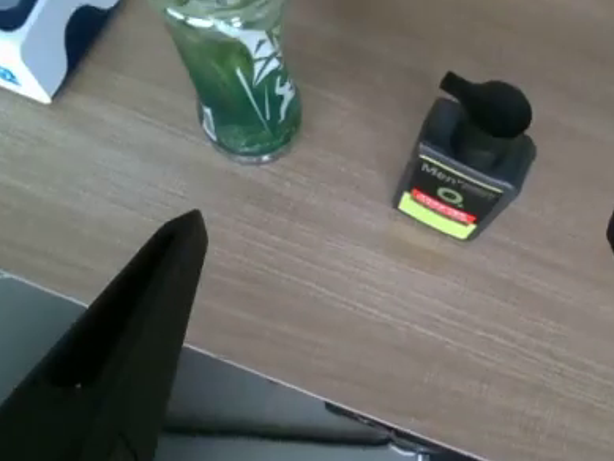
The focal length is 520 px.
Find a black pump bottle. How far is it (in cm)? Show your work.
Pixel: (469, 157)
Edge pixels: (418, 134), (524, 178)
Size in pixels = sqrt((524 - 418)^2 + (178 - 134)^2) = 115 px
Physical size: about 6.9 cm
Depth = focal length * physical size / size in pixels = 520 * 6.9 / 115 = 31.2 cm
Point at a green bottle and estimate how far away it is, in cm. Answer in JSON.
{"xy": [235, 56], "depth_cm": 26.5}
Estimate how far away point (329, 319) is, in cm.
35.5
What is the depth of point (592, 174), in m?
0.406
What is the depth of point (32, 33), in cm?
33.5
